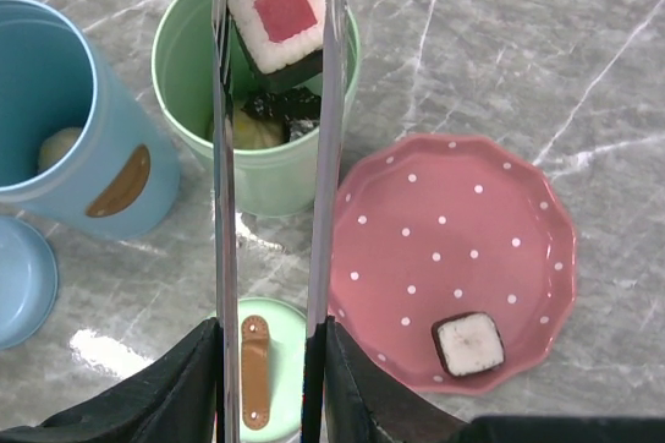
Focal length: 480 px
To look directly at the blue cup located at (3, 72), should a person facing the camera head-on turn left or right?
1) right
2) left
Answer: 1) right
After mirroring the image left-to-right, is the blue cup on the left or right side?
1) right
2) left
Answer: 1) right
